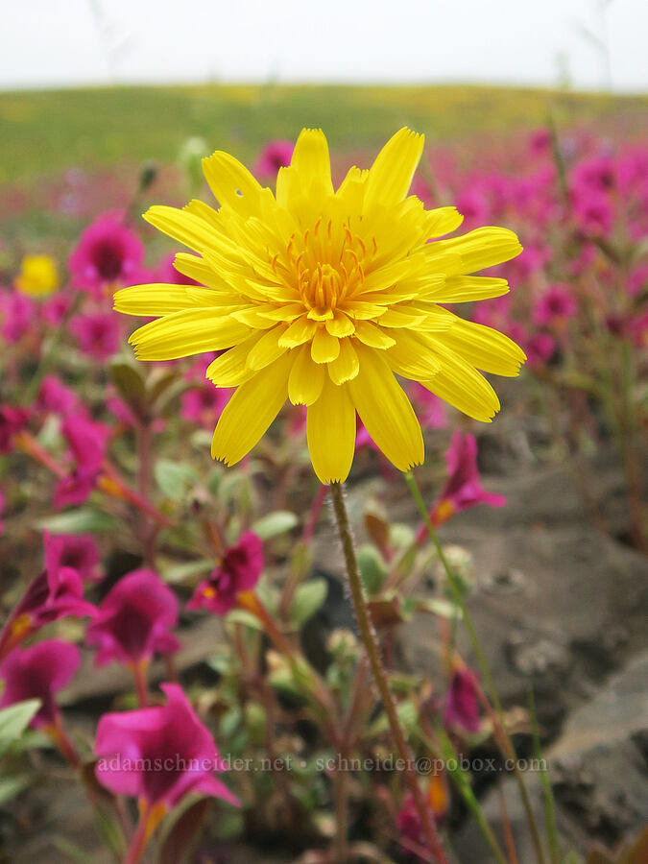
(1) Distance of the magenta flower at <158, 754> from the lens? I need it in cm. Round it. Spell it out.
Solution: Ten centimetres.
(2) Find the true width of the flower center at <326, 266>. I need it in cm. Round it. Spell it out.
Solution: One centimetre.
